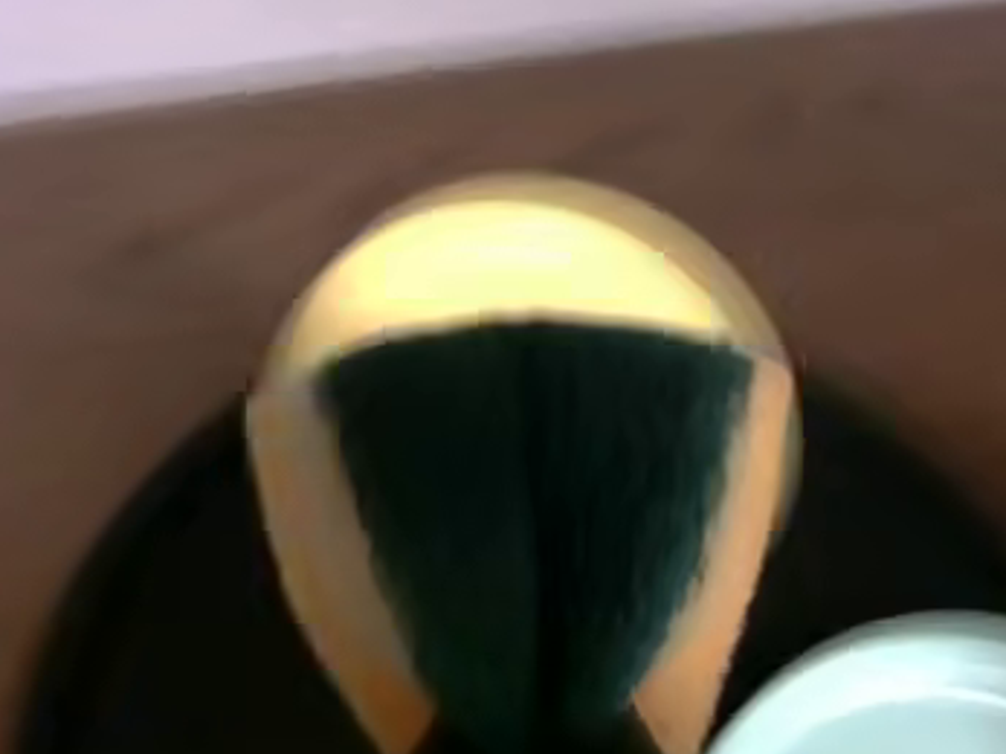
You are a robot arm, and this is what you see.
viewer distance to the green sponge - 9.0 cm.
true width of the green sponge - 3.5 cm.
